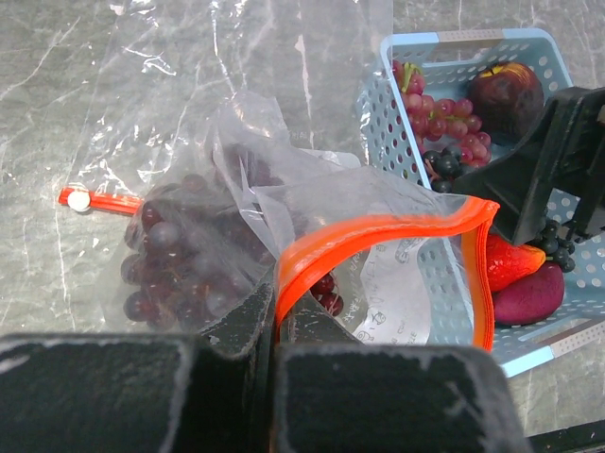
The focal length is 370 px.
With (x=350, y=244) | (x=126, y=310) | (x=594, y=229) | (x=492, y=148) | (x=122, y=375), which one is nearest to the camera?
(x=122, y=375)

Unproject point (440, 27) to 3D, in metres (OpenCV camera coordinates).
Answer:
(0.172, -0.250, 0.453)

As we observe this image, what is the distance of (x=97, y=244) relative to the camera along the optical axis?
0.968 feet

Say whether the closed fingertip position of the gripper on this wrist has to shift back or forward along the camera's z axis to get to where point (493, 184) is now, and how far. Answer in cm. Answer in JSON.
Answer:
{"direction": "forward", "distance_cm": 11.5}

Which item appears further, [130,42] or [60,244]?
[130,42]

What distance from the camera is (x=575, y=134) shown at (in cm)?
20.1

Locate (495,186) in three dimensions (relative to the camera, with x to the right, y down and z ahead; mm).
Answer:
(139, -31, 263)

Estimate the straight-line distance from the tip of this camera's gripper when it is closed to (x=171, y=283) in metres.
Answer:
0.162

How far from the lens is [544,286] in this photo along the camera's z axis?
1.155 feet

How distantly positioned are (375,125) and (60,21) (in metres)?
0.300

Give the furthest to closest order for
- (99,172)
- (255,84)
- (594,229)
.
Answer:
(255,84) → (99,172) → (594,229)

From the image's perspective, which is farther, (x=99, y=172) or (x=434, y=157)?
(x=434, y=157)

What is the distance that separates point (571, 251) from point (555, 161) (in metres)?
0.234

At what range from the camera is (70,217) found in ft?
0.965

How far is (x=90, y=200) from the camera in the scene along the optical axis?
29.9cm

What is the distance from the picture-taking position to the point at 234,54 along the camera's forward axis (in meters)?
0.367

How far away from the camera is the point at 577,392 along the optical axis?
15.45 inches

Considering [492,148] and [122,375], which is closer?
[122,375]

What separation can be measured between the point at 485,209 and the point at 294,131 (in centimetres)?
24.7

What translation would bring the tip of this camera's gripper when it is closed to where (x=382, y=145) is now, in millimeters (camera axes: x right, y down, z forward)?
(76, -99, 204)

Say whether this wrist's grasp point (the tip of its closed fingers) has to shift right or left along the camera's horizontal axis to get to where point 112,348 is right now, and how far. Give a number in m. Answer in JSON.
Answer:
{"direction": "left", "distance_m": 0.019}

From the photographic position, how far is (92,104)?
318mm

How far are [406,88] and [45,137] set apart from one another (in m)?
0.308

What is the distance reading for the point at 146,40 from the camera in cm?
34.4

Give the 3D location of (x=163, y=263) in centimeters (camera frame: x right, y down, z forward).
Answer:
(-10.4, 2.6, 27.8)

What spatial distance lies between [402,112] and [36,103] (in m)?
0.305

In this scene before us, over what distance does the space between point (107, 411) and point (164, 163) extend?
0.320 m
